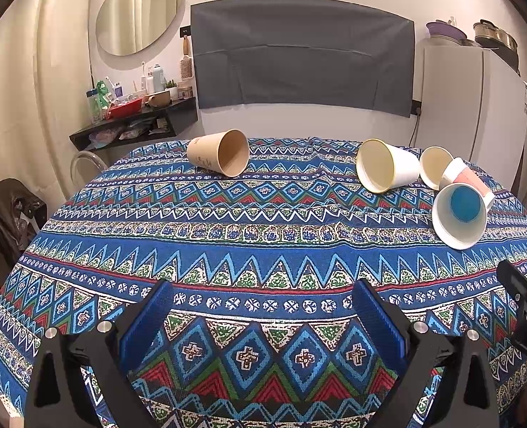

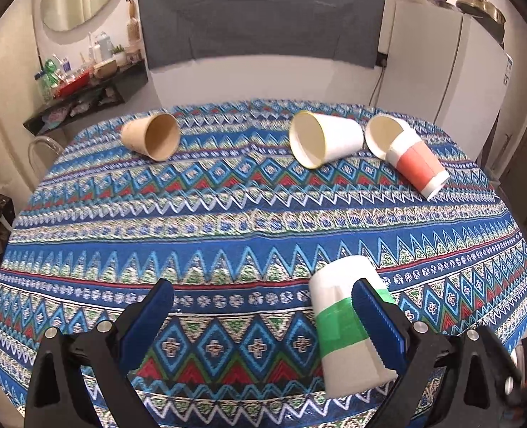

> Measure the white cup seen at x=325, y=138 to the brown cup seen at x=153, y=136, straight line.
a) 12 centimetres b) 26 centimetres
b
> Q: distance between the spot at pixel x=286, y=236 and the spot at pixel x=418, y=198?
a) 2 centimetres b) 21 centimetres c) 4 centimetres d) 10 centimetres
b
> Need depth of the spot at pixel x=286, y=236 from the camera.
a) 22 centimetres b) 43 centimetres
a
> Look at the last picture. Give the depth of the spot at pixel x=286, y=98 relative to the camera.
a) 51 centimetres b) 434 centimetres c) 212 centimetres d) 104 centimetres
d
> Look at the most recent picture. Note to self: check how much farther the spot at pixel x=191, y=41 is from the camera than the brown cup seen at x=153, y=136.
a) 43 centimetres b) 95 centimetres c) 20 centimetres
a
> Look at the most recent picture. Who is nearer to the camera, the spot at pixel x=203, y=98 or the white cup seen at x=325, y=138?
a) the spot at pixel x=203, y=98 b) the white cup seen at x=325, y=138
b
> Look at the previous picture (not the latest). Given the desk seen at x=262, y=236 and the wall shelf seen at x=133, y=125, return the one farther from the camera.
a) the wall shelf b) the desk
a
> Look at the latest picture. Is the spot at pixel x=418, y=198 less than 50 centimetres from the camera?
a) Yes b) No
a
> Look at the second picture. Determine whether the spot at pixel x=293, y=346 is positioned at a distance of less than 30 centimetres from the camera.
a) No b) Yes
b
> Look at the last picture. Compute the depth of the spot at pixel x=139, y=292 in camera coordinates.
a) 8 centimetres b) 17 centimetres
b
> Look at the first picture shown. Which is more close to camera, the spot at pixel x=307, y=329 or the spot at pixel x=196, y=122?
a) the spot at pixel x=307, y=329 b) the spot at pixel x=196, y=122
a
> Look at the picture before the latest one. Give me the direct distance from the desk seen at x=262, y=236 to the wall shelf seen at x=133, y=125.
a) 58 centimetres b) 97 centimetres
b
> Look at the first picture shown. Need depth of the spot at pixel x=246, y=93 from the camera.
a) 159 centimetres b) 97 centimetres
b
